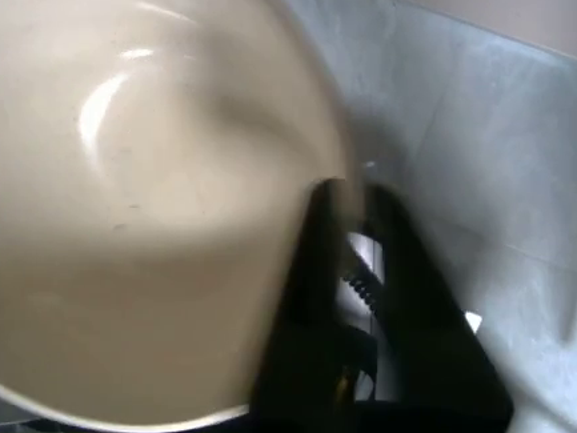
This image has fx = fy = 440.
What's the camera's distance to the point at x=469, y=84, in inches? around 23.3 inches
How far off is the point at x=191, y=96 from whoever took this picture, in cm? around 17.2 centimeters
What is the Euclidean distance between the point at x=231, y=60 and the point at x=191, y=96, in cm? around 2.6 centimeters
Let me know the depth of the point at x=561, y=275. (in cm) around 63.0 centimeters
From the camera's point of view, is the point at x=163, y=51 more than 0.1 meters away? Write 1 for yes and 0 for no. 1
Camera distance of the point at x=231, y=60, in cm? around 15.4 centimeters
